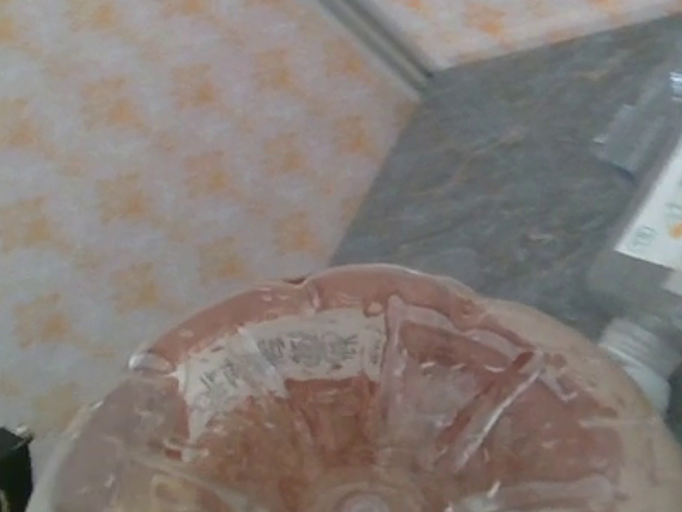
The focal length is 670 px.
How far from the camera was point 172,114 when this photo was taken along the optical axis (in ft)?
2.322

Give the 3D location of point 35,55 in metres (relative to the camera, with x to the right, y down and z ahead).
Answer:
(-0.289, -0.190, 0.640)

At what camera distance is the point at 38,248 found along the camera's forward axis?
65.5cm

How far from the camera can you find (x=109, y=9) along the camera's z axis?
669 mm

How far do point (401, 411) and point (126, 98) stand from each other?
2.206ft

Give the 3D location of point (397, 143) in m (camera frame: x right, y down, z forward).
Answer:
(0.066, -0.131, 0.779)

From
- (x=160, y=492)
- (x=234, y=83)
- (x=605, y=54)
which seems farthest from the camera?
(x=234, y=83)

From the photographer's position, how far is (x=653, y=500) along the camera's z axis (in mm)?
62

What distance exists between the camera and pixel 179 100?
2.328 feet

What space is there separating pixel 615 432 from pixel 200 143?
0.695 m

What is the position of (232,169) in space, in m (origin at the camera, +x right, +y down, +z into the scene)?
(-0.119, -0.096, 0.745)

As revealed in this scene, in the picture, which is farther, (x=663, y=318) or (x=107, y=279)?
(x=107, y=279)

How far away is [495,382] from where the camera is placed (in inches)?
2.95

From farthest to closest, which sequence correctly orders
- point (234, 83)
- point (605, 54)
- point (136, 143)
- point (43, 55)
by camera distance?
point (234, 83) > point (136, 143) > point (43, 55) > point (605, 54)

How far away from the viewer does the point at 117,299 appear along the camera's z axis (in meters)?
0.695

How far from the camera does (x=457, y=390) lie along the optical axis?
75 mm

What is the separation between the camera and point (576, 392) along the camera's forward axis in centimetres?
7.2

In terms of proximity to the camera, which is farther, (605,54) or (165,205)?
(165,205)

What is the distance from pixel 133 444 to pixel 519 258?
47.8 centimetres

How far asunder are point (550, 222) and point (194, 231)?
385 millimetres

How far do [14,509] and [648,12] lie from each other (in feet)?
1.934

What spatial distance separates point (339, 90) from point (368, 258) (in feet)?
0.758

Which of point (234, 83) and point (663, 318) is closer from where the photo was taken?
point (663, 318)
